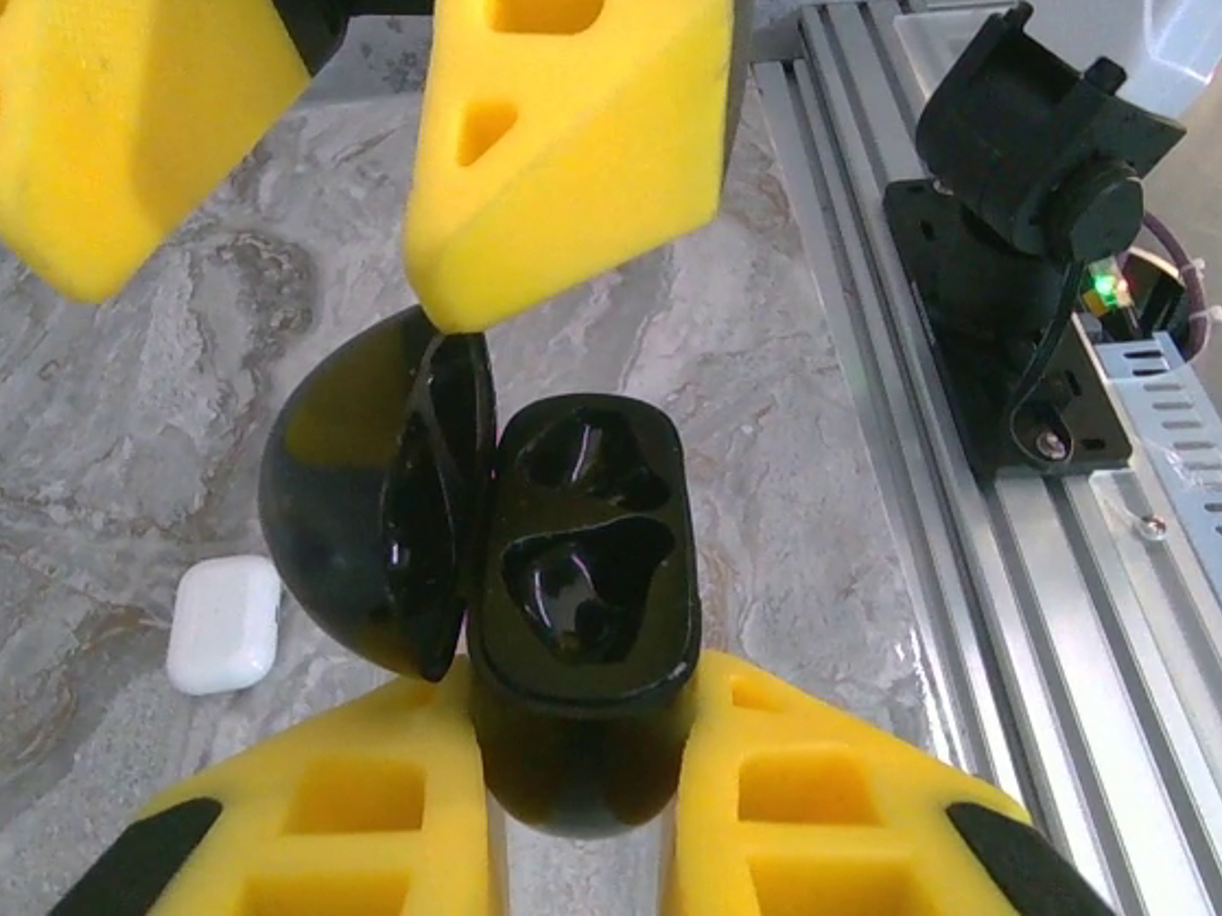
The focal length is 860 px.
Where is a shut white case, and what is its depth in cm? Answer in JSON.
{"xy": [224, 628], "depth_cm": 35.8}
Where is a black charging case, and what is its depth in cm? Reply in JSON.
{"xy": [580, 621], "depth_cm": 7.6}
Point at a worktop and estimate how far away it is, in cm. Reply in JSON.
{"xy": [33, 436], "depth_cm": 45.8}
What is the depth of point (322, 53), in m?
0.14
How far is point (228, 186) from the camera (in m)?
0.57
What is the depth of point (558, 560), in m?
0.08
